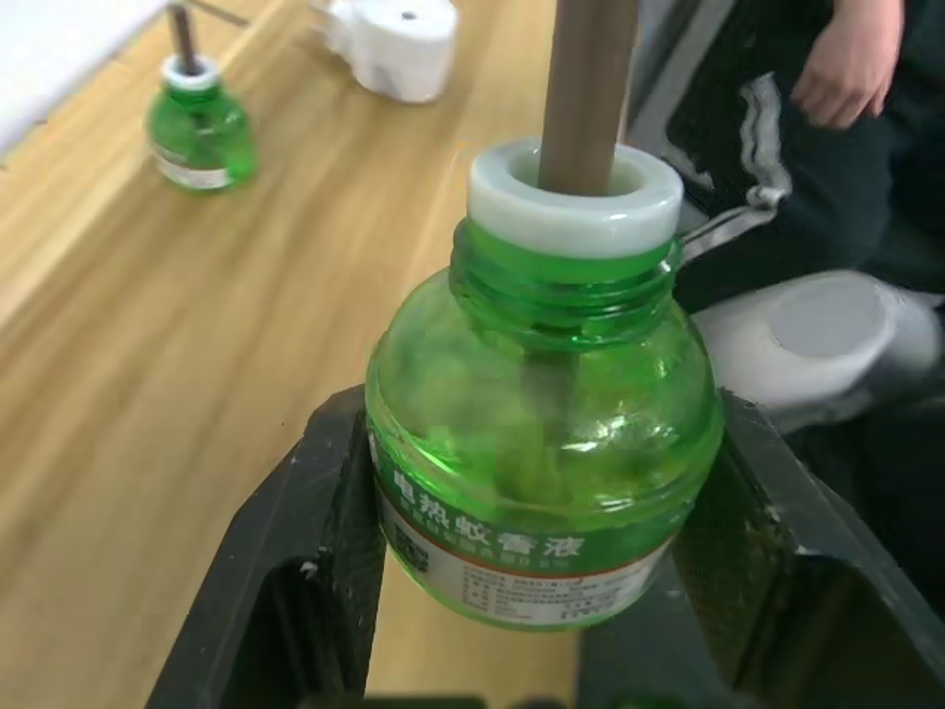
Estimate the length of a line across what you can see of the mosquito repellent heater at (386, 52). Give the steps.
Real size ~ 7.0 cm
Edge pixels: (335, 52), (454, 52)
Size in the image = 454 - 335 = 119 px
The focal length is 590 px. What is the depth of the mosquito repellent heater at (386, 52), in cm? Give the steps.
Depth = focal length * real size / size in the image = 590 * 7.0 / 119 = 34.7 cm
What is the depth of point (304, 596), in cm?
6.1
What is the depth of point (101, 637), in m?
0.172
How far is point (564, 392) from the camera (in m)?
0.061
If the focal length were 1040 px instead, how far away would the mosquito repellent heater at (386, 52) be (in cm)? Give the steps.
Depth = focal length * real size / size in the image = 1040 * 7.0 / 119 = 61.2 cm
